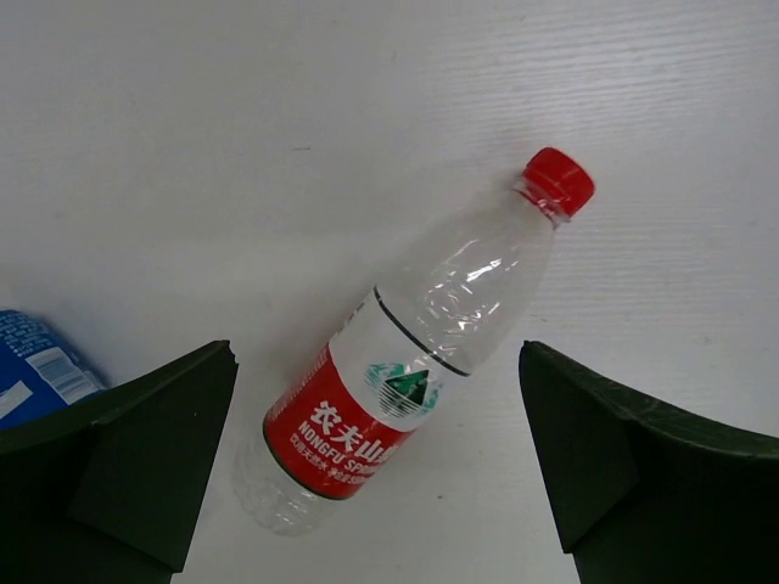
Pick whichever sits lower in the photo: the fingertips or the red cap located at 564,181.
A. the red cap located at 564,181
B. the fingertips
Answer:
B. the fingertips
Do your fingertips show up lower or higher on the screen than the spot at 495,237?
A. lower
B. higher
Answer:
A. lower
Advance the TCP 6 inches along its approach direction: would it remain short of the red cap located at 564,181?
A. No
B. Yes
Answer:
A. No
